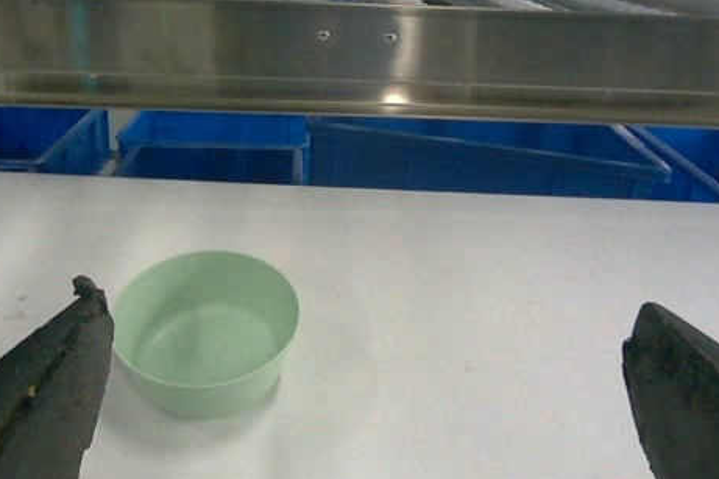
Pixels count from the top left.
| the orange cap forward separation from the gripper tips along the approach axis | orange cap not found |
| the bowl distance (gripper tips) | 36.2 cm |
